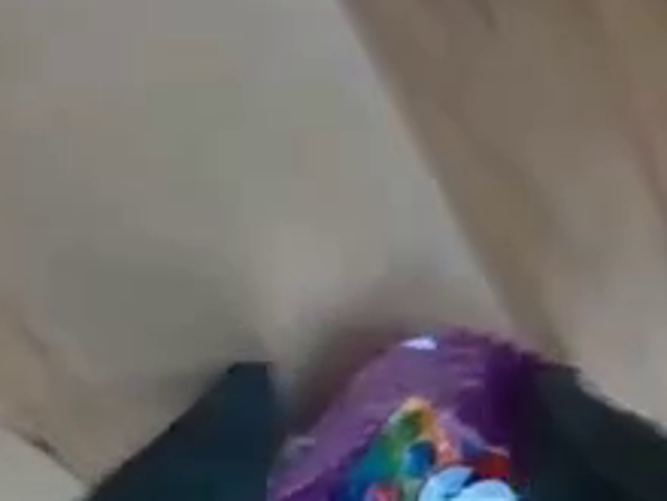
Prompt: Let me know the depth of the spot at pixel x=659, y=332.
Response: 10cm

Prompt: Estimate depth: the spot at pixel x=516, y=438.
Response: 10cm

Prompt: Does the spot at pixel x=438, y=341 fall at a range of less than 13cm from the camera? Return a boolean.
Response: true

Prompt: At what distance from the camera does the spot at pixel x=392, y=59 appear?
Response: 9cm

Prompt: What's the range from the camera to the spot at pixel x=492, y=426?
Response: 10cm

